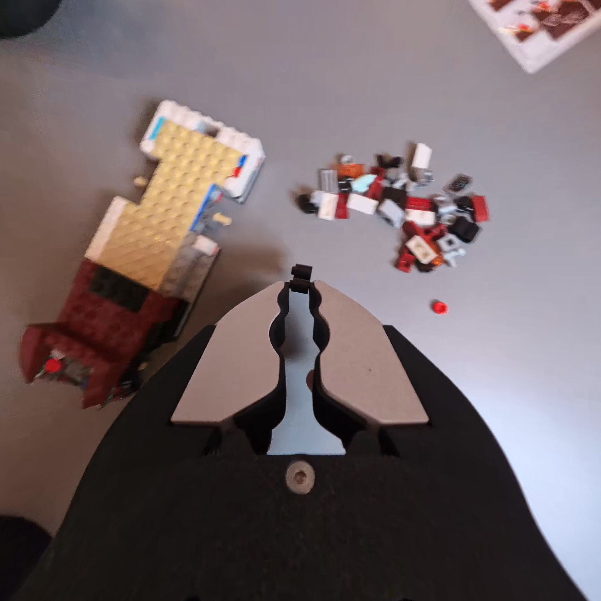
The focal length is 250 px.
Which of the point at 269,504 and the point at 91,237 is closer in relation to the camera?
the point at 269,504

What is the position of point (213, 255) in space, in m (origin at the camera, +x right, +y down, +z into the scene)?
(-0.055, -0.029, 0.161)

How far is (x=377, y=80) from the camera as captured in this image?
0.558 feet

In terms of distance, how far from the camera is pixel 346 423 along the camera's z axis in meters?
0.069

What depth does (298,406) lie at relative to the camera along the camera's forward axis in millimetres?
162

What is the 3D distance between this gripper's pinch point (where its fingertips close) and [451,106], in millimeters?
159

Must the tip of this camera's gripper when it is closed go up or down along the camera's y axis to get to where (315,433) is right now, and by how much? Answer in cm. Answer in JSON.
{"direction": "down", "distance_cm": 9.3}

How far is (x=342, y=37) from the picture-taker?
0.172m

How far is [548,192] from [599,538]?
0.709 ft

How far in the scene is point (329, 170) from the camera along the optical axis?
16.5 centimetres

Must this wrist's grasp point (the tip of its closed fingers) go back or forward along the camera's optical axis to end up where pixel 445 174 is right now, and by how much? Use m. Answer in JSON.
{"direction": "forward", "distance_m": 0.022}

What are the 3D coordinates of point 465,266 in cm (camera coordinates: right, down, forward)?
(10.7, -2.2, 16.3)

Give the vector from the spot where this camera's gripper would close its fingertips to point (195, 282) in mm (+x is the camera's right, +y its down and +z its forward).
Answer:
(-66, -3, 15)

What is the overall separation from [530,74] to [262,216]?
20.1 centimetres

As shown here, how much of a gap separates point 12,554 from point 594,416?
1.180 feet

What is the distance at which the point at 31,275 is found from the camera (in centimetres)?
17.0

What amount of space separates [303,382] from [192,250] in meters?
0.107

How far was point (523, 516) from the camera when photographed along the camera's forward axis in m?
0.048

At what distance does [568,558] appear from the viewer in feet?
0.503

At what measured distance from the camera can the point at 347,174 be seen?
165 mm

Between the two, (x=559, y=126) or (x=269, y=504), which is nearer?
(x=269, y=504)

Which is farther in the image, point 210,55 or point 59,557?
point 210,55

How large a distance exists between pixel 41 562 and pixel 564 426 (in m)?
0.239

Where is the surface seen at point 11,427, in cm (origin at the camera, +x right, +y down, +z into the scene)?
(-18.9, 8.3, 16.5)

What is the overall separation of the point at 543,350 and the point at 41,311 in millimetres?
327
